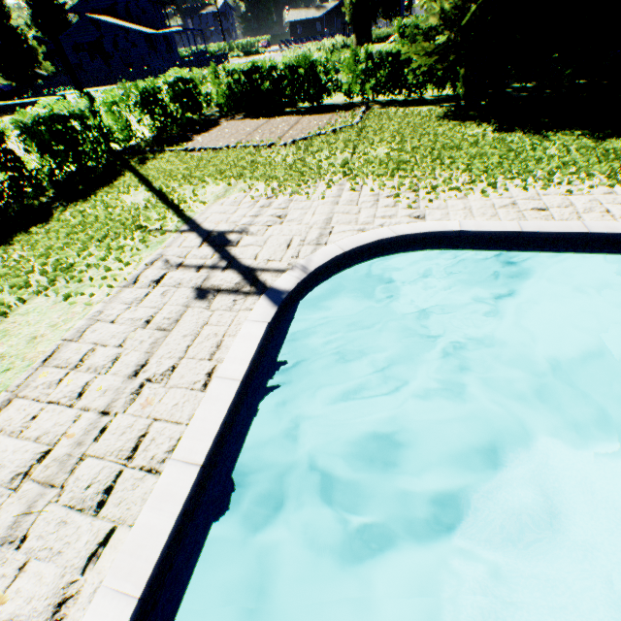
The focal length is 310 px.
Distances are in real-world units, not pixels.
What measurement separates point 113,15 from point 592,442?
67.8m

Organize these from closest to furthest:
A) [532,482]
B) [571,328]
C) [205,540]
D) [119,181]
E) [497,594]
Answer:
[205,540], [497,594], [532,482], [571,328], [119,181]

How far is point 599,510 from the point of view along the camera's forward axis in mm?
4316

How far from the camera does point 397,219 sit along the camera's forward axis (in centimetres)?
534

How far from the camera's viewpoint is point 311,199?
6379 millimetres

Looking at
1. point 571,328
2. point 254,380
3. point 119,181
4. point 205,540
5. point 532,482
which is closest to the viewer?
point 205,540

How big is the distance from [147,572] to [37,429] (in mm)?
1943

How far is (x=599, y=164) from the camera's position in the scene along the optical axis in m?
5.98

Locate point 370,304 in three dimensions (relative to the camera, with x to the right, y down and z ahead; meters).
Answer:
(1.12, -0.12, 5.81)

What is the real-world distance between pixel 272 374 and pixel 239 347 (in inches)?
32.9

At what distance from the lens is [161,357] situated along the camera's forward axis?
3553mm

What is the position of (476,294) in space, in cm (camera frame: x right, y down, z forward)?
(299, -29, 558)

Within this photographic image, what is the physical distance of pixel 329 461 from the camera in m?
5.41

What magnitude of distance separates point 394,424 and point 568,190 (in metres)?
5.08

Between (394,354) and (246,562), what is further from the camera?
(394,354)

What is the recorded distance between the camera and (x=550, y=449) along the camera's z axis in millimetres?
4980

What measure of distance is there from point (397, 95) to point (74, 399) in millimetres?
14501

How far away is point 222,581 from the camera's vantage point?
10.5ft

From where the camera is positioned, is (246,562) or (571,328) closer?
(246,562)

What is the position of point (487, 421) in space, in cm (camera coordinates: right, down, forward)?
(312, 196, 548)

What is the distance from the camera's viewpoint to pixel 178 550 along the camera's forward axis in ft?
7.91

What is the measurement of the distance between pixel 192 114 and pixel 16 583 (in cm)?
1573
